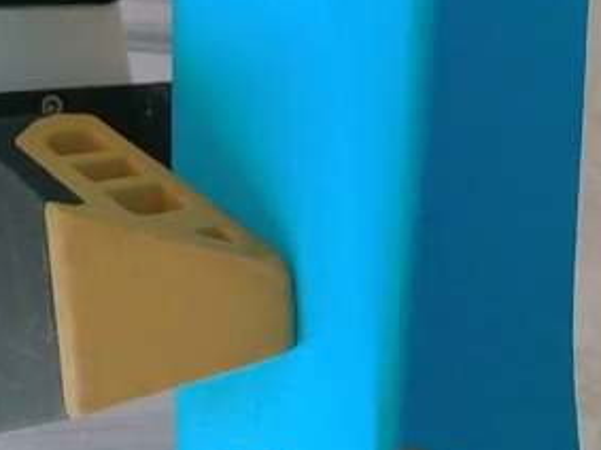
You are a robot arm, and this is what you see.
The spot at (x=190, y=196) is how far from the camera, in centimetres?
13.5

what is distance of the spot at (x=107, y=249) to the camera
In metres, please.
0.123

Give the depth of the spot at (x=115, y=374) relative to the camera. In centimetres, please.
12.9

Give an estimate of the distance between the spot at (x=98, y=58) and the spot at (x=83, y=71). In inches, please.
0.2

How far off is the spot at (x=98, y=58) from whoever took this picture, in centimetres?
19.1

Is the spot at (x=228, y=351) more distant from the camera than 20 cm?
No

